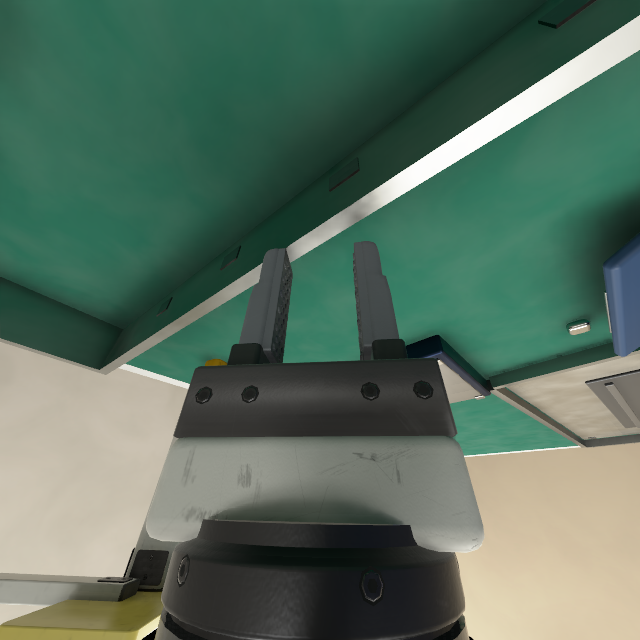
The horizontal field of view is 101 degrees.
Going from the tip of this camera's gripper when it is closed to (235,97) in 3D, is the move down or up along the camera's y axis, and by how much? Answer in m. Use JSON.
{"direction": "up", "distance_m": 0.068}

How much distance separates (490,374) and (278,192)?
0.328m

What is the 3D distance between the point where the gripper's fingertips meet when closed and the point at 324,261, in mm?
62

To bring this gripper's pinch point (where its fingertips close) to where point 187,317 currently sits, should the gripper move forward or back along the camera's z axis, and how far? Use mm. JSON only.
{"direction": "forward", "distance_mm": 43}

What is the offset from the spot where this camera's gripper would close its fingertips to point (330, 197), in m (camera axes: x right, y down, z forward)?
(0.004, -0.026, -0.008)

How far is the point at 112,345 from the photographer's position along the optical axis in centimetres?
25.8

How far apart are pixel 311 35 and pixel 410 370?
0.128 meters

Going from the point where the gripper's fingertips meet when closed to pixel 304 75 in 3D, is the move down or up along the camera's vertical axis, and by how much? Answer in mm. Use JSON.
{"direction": "up", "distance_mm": 71}

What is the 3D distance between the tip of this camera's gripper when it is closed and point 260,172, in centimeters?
6.0

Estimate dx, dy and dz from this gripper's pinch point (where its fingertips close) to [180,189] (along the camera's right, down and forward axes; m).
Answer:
(-0.080, -0.044, 0.021)

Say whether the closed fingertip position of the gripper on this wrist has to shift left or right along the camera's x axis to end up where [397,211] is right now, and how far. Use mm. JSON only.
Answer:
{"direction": "right", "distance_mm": 45}

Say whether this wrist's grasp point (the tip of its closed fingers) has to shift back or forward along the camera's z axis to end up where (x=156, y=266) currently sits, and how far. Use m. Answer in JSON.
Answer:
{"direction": "forward", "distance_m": 0.070}

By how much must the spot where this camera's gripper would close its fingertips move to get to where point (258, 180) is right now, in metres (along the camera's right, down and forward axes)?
(-0.034, -0.047, 0.016)

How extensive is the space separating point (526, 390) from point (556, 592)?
1047 millimetres

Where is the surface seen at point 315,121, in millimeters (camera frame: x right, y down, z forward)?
(-2, -92, 120)

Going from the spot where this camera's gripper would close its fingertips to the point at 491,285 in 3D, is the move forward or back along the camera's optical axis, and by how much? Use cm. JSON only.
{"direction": "forward", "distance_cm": 7.4}

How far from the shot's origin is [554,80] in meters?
0.073

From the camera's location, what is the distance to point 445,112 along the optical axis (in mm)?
95

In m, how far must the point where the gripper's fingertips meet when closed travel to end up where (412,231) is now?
0.074

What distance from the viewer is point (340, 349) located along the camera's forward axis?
288 millimetres
